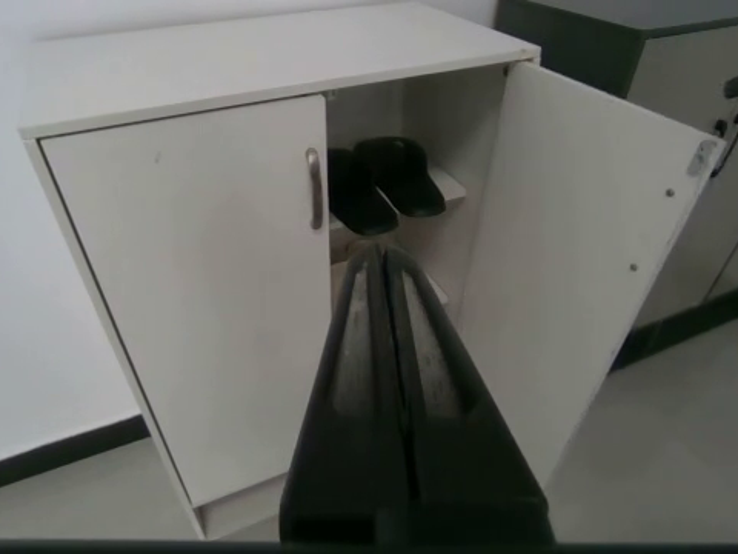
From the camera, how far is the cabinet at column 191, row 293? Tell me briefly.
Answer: Estimated at 18.4 in.
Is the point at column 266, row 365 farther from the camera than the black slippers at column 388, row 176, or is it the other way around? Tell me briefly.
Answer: That's the black slippers at column 388, row 176.
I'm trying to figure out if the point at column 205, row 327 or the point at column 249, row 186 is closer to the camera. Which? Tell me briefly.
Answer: The nearer one is the point at column 249, row 186.
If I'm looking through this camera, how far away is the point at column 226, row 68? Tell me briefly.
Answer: Somewhere near 16.6 in.
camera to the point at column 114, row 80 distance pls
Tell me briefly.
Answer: That's 15.7 in.
